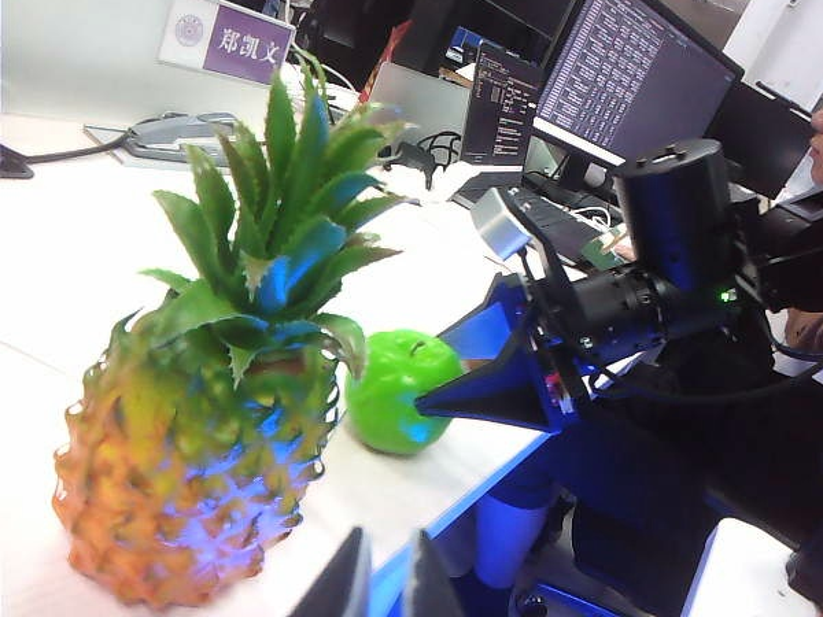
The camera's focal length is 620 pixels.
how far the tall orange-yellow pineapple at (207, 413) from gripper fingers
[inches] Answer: 5.4
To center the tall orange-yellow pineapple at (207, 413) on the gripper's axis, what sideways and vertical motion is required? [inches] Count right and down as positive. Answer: -2.9, 2.4
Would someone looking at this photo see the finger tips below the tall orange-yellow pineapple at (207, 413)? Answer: yes
